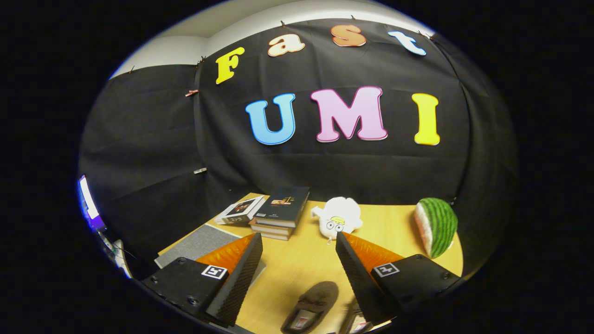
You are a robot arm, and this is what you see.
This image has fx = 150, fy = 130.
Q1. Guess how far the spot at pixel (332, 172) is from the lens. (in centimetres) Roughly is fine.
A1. 78

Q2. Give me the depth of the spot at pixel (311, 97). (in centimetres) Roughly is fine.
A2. 66

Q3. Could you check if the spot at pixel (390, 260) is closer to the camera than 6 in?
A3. Yep

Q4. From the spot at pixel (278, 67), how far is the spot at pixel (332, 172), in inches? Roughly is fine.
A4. 29

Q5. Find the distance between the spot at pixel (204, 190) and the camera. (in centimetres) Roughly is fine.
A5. 103

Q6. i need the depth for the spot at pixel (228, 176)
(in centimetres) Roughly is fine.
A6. 101

